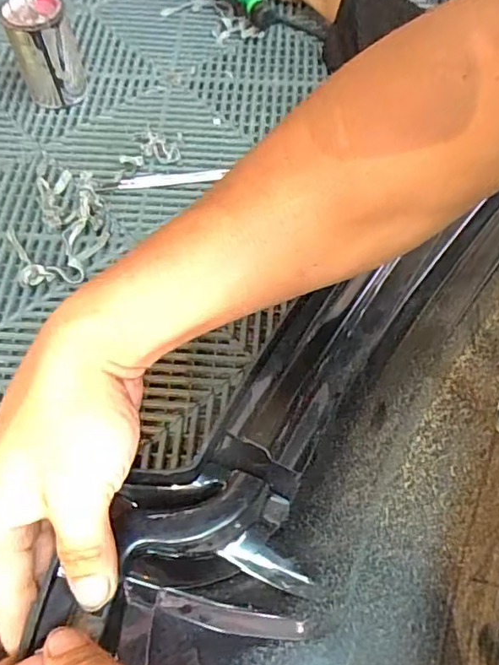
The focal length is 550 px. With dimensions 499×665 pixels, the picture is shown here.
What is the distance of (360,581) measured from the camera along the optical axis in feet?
1.02

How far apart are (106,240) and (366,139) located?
0.43 metres

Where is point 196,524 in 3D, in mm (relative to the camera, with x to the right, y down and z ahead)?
(-27, 98, 274)

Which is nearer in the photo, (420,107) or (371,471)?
(420,107)

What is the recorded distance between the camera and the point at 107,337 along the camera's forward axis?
0.24 meters

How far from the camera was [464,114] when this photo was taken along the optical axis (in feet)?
0.74

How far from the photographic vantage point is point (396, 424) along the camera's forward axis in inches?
13.56

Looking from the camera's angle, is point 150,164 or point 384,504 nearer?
point 384,504

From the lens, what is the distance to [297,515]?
31.6 cm

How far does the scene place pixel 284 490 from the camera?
11.98 inches

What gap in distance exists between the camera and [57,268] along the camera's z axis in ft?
1.91

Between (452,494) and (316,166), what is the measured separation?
222 mm

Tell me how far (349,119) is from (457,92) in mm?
43

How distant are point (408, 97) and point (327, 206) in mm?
53

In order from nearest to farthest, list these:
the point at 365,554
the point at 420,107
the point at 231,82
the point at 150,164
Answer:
the point at 420,107
the point at 365,554
the point at 150,164
the point at 231,82

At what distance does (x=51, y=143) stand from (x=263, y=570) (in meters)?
0.60

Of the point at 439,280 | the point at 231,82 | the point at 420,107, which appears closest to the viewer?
the point at 420,107

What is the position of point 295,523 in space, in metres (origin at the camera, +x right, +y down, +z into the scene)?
(0.027, 0.112, 0.312)

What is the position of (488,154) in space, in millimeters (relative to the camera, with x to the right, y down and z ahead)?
(102, -75, 239)

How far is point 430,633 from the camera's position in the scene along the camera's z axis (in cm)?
29.4

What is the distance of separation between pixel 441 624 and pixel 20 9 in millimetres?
740

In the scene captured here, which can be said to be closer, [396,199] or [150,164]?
[396,199]

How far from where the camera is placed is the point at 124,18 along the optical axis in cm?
80.7
